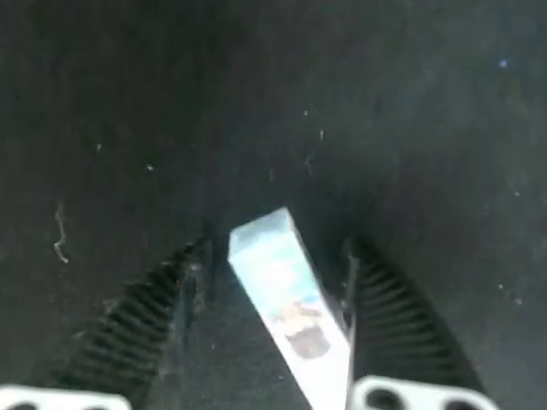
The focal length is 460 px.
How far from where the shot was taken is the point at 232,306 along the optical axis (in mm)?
130

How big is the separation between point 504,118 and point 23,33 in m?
0.11

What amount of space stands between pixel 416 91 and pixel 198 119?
49mm

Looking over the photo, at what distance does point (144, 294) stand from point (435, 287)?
0.08m

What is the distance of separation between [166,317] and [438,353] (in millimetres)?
55

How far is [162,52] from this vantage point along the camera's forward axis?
0.320 ft

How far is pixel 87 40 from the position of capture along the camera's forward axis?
96 millimetres

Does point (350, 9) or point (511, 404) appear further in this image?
point (511, 404)

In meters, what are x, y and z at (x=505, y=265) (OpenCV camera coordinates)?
(0.060, 0.016, 0.123)

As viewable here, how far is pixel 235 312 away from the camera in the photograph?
5.16 inches

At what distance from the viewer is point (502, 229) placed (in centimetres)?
11.7

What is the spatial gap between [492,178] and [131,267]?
0.310 feet

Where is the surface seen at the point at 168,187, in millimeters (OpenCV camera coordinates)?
(-26, -4, 113)

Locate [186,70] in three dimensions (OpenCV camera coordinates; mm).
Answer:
(-19, -30, 99)

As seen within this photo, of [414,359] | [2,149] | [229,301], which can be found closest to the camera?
[414,359]

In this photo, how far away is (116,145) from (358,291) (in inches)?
2.60

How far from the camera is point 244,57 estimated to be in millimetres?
98

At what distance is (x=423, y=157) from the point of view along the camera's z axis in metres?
0.11

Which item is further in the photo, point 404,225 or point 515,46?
point 404,225

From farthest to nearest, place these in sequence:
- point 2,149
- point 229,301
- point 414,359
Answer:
point 229,301 → point 2,149 → point 414,359

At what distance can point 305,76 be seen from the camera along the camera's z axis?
0.328 ft

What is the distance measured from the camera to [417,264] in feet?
0.40

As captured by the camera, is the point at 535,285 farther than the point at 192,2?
Yes
